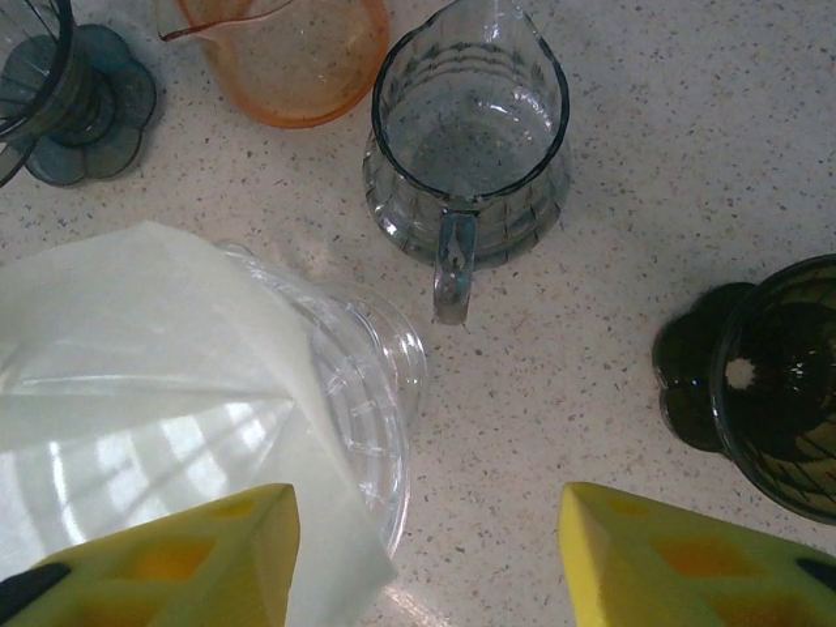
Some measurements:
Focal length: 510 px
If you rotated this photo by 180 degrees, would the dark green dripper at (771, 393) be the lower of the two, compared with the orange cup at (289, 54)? no
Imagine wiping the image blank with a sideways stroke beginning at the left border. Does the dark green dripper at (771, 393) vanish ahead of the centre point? no
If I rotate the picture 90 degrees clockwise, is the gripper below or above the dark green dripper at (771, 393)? above
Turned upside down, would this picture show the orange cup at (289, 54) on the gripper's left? no
